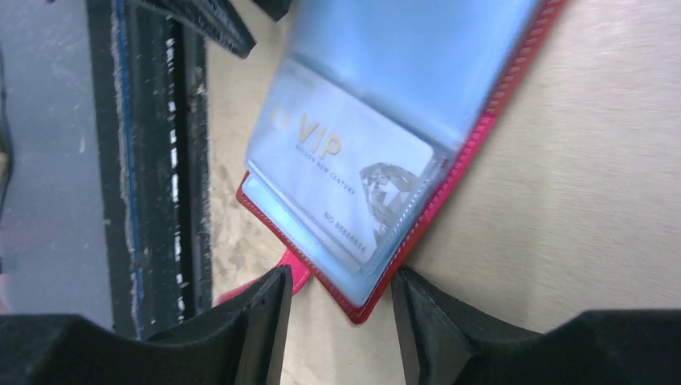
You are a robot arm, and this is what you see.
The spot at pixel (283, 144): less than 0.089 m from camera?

no

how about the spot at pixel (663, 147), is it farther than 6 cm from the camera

yes

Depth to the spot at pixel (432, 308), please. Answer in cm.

9.1

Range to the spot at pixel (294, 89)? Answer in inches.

6.3

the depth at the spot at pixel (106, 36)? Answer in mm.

264

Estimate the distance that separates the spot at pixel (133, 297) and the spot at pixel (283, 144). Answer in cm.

23.3

